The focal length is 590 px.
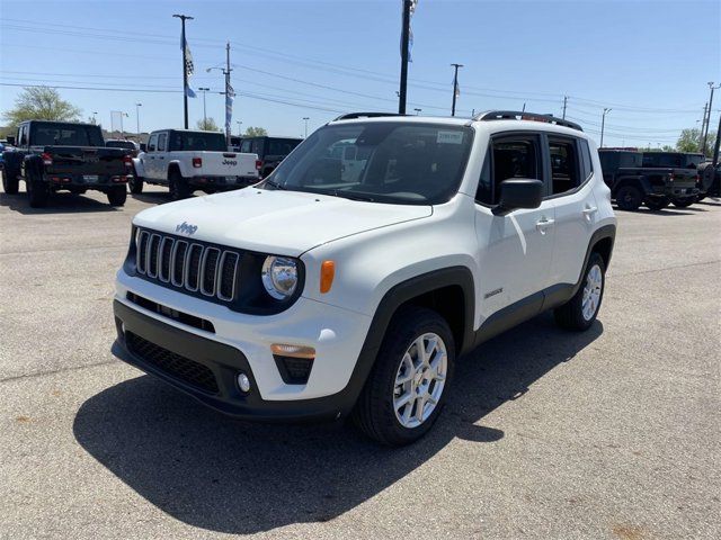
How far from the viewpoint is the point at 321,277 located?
2701mm

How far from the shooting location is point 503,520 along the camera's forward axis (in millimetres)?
2719

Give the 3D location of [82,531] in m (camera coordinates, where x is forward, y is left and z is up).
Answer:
(2.50, 1.18, -1.12)

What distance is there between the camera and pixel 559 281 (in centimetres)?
477

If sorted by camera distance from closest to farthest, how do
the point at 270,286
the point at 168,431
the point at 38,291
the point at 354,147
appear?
the point at 270,286 → the point at 168,431 → the point at 354,147 → the point at 38,291

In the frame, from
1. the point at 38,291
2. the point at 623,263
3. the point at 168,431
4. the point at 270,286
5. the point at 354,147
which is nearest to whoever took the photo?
the point at 270,286

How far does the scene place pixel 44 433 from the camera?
3.29 m

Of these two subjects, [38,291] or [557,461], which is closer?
[557,461]

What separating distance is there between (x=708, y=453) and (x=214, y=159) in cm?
1357

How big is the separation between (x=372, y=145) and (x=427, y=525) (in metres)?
2.53

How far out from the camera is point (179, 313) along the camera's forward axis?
3.02 m

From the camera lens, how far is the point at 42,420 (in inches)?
135

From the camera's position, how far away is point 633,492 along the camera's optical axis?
2.99 meters

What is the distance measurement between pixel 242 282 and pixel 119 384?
68.5 inches

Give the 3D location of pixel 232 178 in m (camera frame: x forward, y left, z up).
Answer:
(15.30, 3.34, 2.40)

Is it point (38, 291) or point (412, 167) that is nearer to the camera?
point (412, 167)

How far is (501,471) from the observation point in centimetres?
312

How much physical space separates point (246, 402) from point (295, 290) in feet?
1.92

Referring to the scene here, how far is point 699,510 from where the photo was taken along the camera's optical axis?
2867 millimetres

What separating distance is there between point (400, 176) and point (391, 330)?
1.15 m

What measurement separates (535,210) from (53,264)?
20.3 feet

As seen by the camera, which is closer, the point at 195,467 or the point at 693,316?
the point at 195,467

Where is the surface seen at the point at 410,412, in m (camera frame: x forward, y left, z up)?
(3.32, -0.28, -0.81)
